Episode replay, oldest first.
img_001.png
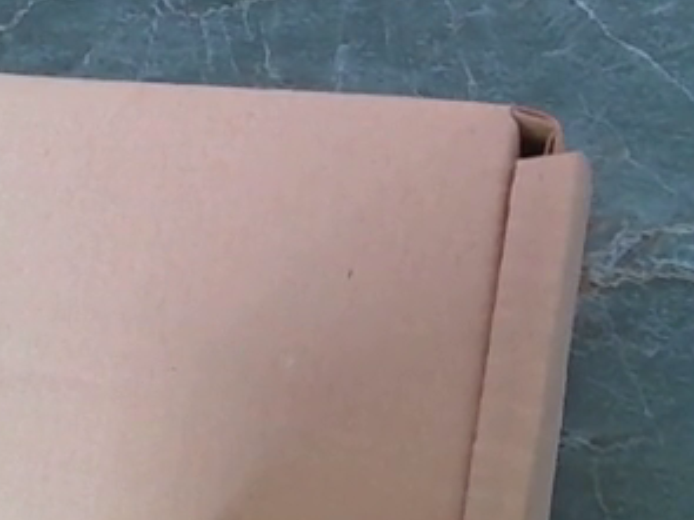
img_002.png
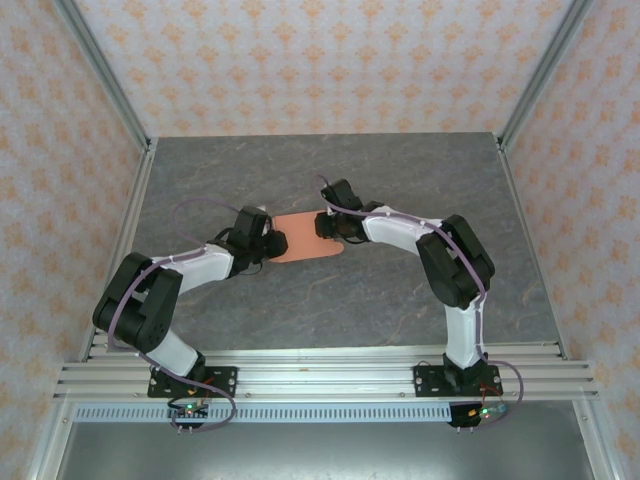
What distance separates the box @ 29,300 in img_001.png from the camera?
approx. 0.104 m
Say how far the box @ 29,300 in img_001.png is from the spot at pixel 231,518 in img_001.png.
approx. 0.034 m
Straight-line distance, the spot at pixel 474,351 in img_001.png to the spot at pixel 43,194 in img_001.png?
approx. 0.053 m
